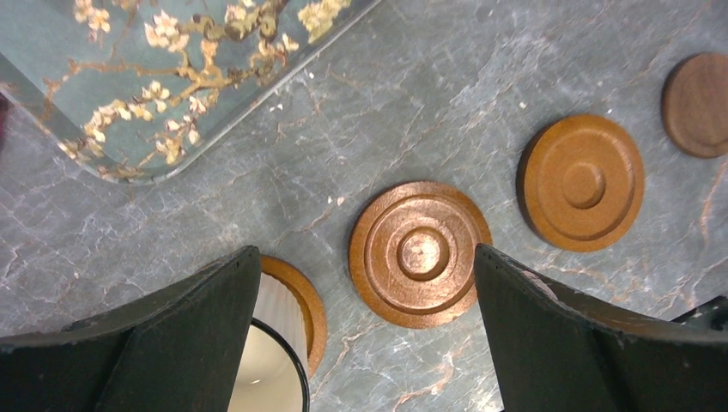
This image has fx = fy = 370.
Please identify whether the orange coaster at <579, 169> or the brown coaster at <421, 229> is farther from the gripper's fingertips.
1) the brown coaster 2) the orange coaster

2)

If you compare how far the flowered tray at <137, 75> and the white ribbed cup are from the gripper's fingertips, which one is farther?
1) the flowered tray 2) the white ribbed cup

1)

